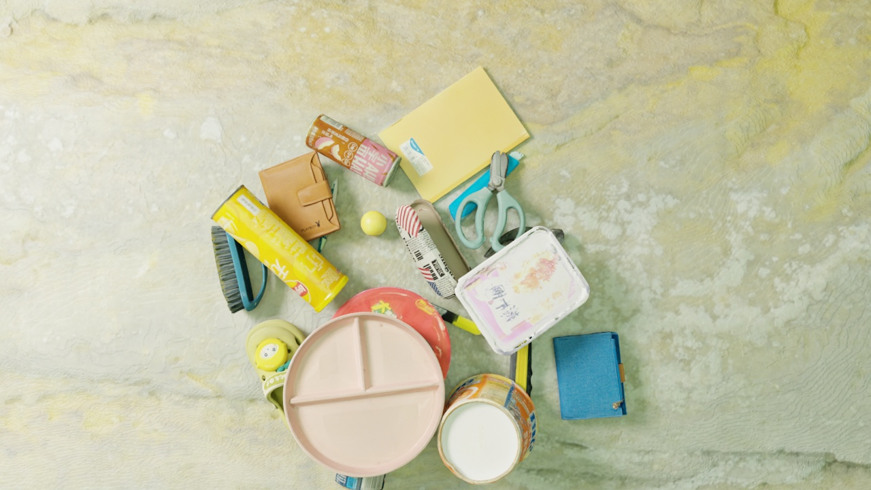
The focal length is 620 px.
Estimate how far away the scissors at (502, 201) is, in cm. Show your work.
Edge pixels: (495, 152), (495, 252)
Actual size across the line of sight ≈ 15.9 cm
Size in the image = 252 − 152 = 100 px
Distance from the camera = focal length × actual size / size in the image = 620 × 15.9 / 100 = 98.6 cm
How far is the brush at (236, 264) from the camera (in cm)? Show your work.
Edge pixels: (215, 225), (235, 313)
Actual size across the line of sight ≈ 13.8 cm
Size in the image = √((235 − 215)² + (313 − 225)²) = 90 px
Distance from the camera = focal length × actual size / size in the image = 620 × 13.8 / 90 = 95.1 cm
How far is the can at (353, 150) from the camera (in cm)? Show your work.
Edge pixels: (309, 127), (393, 172)
Actual size across the line of sight ≈ 15.1 cm
Size in the image = √((393 − 309)² + (172 − 127)²) = 95 px
Distance from the camera = focal length × actual size / size in the image = 620 × 15.1 / 95 = 98.5 cm
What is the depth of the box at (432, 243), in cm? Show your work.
Edge pixels: (402, 205), (453, 296)
Actual size across the line of sight ≈ 16.1 cm
Size in the image = √((453 − 402)² + (296 − 205)²) = 104 px
Distance from the camera = focal length × actual size / size in the image = 620 × 16.1 / 104 = 96.0 cm
